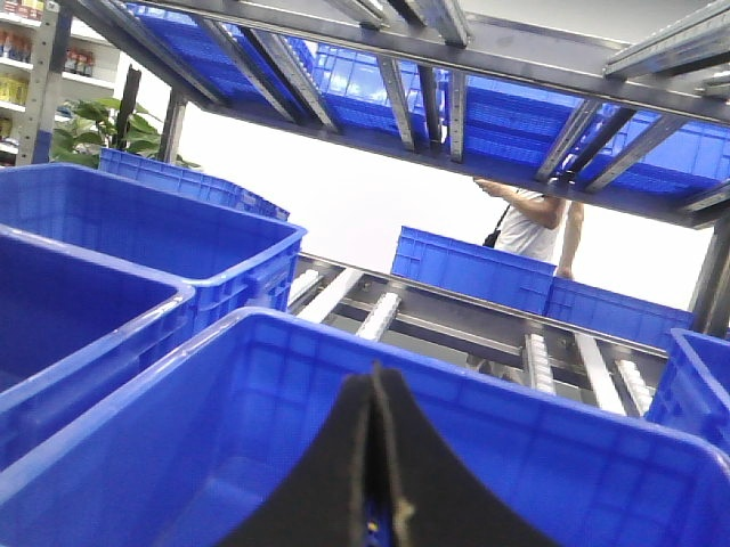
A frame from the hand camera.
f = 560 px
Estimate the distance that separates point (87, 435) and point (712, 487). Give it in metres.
~0.444 metres.
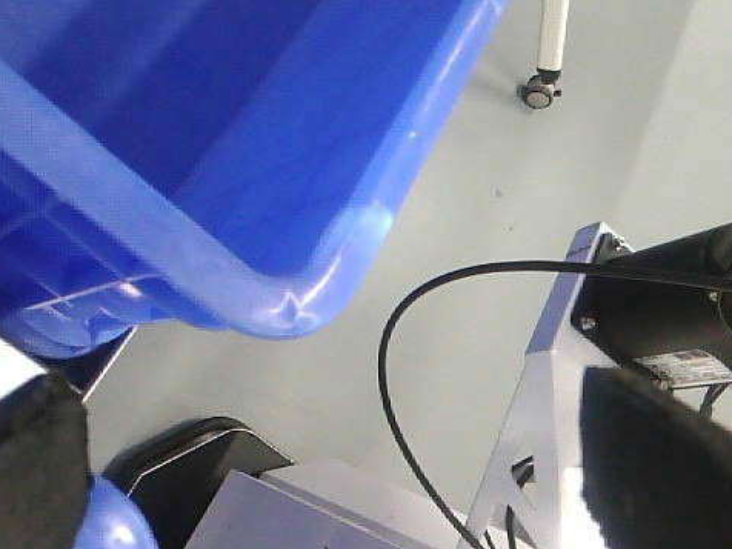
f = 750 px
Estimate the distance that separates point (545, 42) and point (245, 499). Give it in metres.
~1.104 metres.
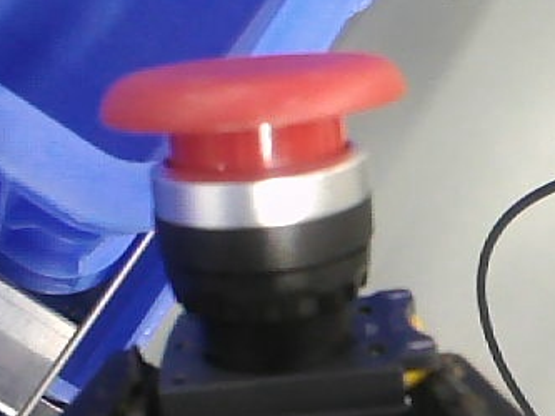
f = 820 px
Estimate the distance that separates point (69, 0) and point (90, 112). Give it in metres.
~0.049 metres.
